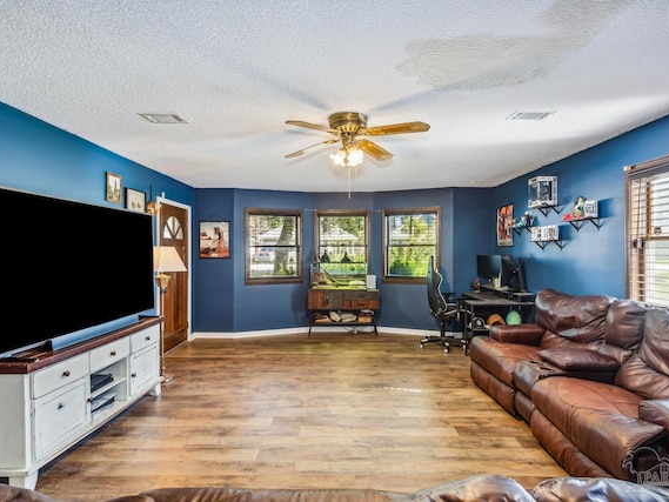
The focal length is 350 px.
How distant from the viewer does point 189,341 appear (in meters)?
5.42

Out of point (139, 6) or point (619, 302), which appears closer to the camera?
point (139, 6)

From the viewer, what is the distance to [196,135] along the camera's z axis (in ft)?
10.3

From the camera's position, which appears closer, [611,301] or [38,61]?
[38,61]

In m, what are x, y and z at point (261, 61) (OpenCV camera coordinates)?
(-0.40, -1.03, 1.92)

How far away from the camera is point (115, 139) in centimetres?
323

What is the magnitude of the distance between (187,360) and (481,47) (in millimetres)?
4485

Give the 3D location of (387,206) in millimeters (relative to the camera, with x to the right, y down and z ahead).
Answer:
(897, -757, 5957)

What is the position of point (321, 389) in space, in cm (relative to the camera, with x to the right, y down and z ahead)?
(-13, 139, 351)

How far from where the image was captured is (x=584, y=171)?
3525 mm

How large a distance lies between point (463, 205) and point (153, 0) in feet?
16.7

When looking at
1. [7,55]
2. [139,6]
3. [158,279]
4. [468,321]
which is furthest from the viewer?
[468,321]

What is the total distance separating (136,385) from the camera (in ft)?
10.2

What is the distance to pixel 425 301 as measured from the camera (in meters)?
5.74

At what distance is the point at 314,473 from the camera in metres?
2.21

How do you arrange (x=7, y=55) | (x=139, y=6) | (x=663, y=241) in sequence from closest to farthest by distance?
(x=139, y=6)
(x=7, y=55)
(x=663, y=241)

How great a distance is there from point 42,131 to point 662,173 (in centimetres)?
481

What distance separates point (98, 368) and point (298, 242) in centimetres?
373

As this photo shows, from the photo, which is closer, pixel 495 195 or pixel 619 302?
pixel 619 302

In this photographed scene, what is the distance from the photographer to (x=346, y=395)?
3.37 meters

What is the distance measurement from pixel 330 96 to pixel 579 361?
8.48 ft

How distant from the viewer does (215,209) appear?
567 cm

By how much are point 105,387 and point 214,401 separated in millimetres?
920
